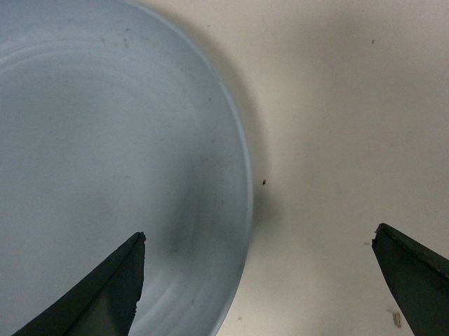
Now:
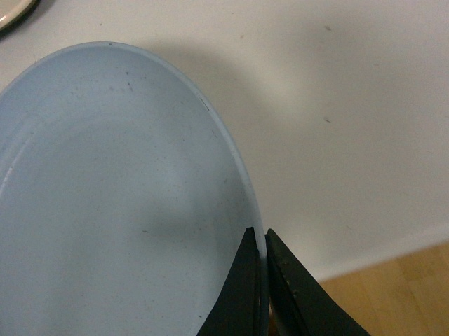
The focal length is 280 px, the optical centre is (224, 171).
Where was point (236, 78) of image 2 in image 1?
[340, 84]
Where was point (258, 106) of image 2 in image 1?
[365, 122]
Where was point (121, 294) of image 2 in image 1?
out of view
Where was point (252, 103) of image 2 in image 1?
[359, 118]
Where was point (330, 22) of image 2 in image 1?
out of view
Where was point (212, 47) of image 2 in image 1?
[313, 41]
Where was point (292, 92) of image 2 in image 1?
[409, 112]
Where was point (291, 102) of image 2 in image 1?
[406, 124]
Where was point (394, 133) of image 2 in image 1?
out of view
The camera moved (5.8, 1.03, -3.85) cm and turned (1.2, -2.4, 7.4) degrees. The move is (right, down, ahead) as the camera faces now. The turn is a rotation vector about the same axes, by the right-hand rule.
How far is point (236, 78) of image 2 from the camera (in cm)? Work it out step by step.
In image 1: (340, 84)
Lens distortion: small
Corrected for the turn = (340, 84) rotated by (-1.2, 2.4, -7.4) degrees = (341, 74)
Parallax in x = 341 - 236 = 105 px
Pixels from centre = 341 - 224 = 117 px
Depth = (focal length * move right - pixels from centre * move ahead) / parallax = (280 * 5.8 - 117 * (-3.85)) / 105 = (1624 - (-450.45)) / 105 = 2074.45 / 105 = 19.8 cm
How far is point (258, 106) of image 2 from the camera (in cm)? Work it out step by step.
In image 1: (365, 122)
Lens distortion: small
Corrected for the turn = (365, 122) rotated by (-1.2, 2.4, -7.4) degrees = (372, 108)
Parallax in x = 372 - 258 = 114 px
Pixels from centre = 372 - 224 = 148 px
Depth = (focal length * move right - pixels from centre * move ahead) / parallax = (280 * 5.8 - 148 * (-3.85)) / 114 = (1624 - (-569.8)) / 114 = 2193.8 / 114 = 19.2 cm
